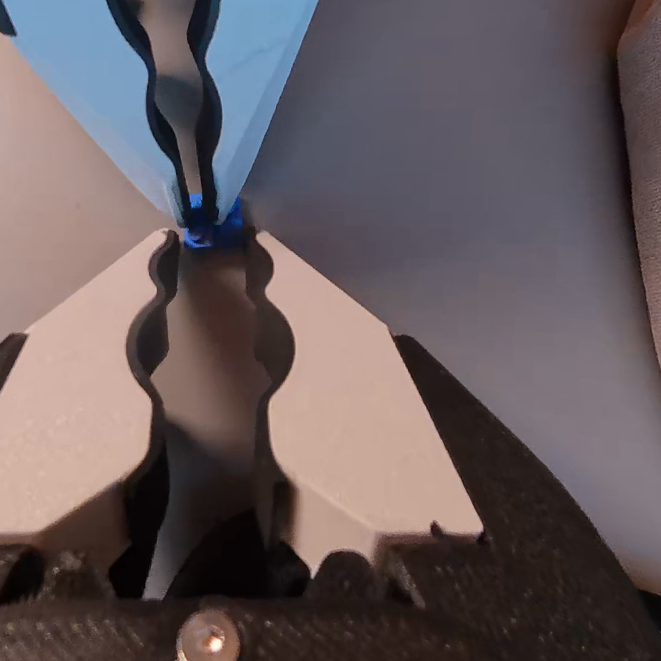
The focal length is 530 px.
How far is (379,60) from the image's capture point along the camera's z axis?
16.6 centimetres

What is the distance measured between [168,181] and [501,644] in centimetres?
10.3

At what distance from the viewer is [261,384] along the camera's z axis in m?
0.15

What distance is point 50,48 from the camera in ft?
0.28

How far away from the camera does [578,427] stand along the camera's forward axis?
0.563 feet

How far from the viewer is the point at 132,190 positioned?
0.478 feet

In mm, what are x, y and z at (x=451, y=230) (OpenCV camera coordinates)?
(34, -31, 167)

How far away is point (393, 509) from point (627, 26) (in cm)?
17.5

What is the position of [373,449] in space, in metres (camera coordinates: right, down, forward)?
(0.005, 0.016, 0.079)

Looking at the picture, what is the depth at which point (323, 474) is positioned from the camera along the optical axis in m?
0.07

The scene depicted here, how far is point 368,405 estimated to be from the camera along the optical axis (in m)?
0.09

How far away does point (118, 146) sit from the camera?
10.7 cm

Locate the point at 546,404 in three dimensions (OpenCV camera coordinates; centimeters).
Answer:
(5.8, 2.0, 17.0)

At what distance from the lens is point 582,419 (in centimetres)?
17.2
